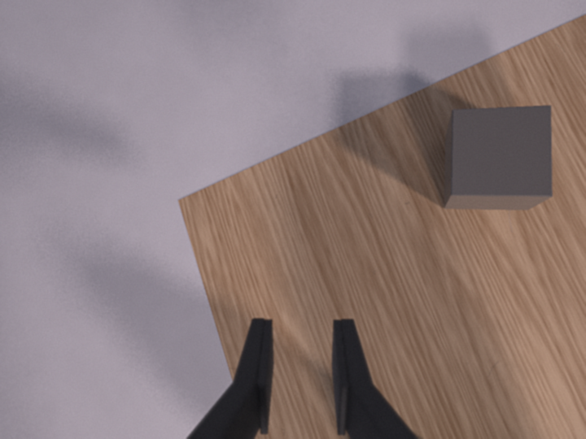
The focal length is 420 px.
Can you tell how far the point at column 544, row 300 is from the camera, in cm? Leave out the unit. 19.1
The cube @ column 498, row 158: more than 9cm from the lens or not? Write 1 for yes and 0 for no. 1
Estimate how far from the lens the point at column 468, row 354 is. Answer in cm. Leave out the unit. 19.7
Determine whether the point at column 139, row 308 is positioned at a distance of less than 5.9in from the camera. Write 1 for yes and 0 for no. 0
